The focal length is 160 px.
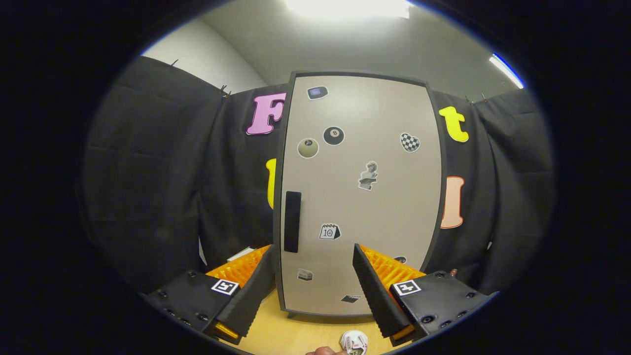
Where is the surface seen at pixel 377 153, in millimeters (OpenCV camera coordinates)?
(118, -70, 306)

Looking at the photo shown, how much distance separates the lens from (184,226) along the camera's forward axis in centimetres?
65.8

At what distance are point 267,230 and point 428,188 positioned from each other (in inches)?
28.41

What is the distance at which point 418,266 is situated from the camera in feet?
0.960

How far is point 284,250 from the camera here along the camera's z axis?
1.086 ft

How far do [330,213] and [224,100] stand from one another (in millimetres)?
1256

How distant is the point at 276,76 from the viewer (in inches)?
85.52

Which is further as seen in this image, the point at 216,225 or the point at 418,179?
the point at 216,225

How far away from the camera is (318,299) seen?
0.333 m

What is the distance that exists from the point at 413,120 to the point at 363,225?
0.950 feet

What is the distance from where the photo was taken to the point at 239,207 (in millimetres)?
781

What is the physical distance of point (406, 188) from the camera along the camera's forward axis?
29.9 centimetres

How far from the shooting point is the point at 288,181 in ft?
1.081

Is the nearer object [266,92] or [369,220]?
[369,220]

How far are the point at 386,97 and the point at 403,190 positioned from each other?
0.246m

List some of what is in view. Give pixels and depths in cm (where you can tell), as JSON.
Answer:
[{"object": "bright lamp", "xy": [347, 7]}, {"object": "light wooden tabletop", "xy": [296, 335]}, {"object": "eight ball", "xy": [333, 135], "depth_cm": 31.8}, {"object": "paler ball", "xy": [308, 148], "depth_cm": 32.4}, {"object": "shoe cabinet", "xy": [360, 196], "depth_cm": 31.2}, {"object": "small white shoe", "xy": [354, 342]}]

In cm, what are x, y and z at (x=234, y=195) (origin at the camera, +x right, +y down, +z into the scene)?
(-46.3, 6.9, 79.3)

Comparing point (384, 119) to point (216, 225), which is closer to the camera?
point (384, 119)
